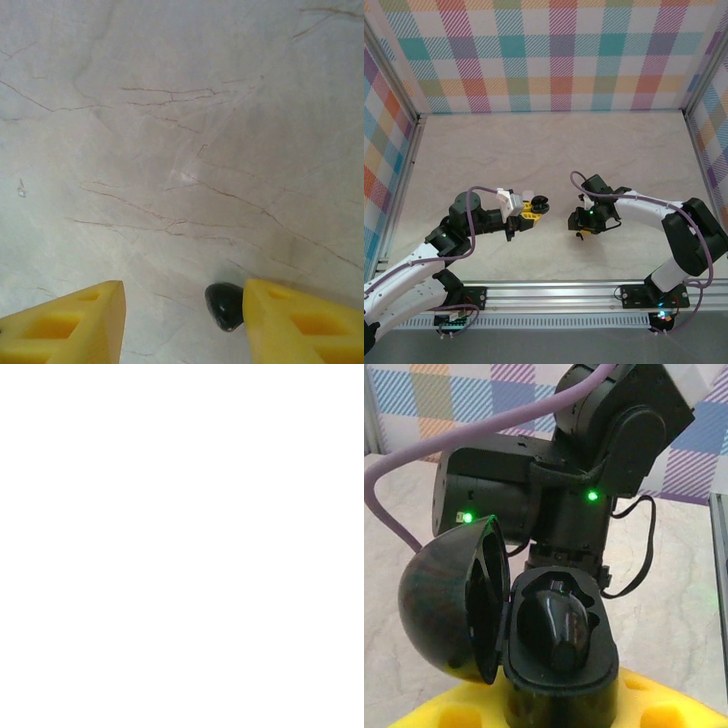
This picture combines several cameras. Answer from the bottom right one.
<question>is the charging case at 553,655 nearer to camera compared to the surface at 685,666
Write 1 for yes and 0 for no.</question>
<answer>1</answer>
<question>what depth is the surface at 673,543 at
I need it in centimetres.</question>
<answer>It's about 56.6 centimetres away.</answer>
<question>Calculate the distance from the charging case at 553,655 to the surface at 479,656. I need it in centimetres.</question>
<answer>I'd say 1.2 centimetres.</answer>
